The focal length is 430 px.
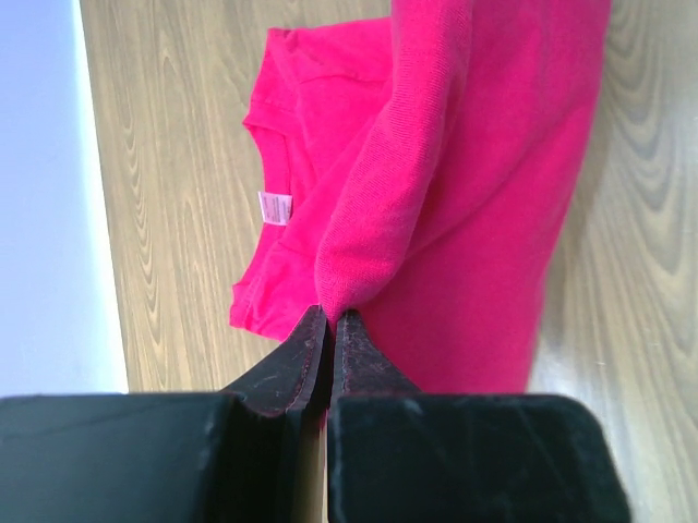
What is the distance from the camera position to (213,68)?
40.1 centimetres

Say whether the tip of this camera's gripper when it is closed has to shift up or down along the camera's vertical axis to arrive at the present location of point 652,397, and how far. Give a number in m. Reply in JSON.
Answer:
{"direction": "down", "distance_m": 0.058}

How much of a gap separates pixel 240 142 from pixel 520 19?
0.266 metres

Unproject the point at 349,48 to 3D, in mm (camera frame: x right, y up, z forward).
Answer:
(-2, 163, 316)

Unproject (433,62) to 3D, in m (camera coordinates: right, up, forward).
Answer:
(0.023, 0.058, 0.120)

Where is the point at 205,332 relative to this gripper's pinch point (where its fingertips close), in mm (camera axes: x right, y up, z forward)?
(-137, -48, 267)

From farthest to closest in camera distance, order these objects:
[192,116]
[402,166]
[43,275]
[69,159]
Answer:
[69,159] > [43,275] > [192,116] > [402,166]

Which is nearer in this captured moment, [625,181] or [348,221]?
[348,221]

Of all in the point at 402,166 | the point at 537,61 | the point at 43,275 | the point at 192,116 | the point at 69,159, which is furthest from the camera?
the point at 69,159

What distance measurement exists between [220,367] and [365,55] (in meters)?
0.302

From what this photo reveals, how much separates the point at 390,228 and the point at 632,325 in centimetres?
19.6

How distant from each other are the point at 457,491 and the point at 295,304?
308 millimetres

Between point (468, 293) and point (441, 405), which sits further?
point (468, 293)

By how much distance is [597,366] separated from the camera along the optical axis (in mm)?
255

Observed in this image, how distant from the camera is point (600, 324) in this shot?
0.831 feet

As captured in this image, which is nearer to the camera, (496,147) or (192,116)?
(496,147)

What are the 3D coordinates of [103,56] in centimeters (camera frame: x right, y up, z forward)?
(-28.7, 24.4, 48.6)

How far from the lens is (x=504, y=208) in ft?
0.656

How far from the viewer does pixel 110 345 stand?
0.491 meters

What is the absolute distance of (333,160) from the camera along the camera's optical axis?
32.7 centimetres

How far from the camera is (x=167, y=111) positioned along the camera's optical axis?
0.434 meters

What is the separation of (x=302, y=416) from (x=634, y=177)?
0.834 ft

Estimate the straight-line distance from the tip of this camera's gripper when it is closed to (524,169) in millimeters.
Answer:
118

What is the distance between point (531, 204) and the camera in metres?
0.202

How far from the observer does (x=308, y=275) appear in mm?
331

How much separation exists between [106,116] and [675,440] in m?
0.592

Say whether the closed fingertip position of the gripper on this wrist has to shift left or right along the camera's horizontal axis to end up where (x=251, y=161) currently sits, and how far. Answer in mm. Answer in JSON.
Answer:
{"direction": "left", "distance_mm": 84}
